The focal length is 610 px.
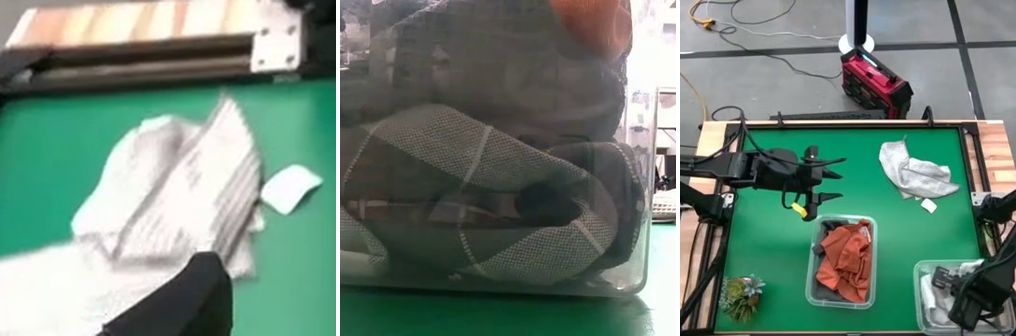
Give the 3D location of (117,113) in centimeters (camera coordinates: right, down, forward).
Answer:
(-4.9, -5.7, 66.8)

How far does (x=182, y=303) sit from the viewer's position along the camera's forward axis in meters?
0.08

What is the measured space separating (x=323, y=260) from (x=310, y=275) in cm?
1.8

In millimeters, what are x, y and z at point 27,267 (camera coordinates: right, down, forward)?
(-113, 84, 539)

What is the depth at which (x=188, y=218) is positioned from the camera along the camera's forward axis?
19.44 inches

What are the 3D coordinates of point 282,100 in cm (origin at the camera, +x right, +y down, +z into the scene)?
(11.9, -7.0, 62.0)

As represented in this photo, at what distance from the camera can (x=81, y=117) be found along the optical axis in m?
0.68

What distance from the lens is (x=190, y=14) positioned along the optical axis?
776 mm

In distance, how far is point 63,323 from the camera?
0.48 meters

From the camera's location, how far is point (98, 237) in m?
0.51

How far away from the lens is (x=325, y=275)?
1.516 feet

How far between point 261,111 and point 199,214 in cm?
16.7

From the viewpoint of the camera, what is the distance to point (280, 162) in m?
0.56

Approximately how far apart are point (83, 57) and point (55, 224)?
0.25 metres

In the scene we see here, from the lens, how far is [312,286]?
457mm

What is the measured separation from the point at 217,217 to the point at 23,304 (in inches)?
6.50

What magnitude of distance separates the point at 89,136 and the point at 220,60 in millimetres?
164

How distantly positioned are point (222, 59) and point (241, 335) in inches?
13.29
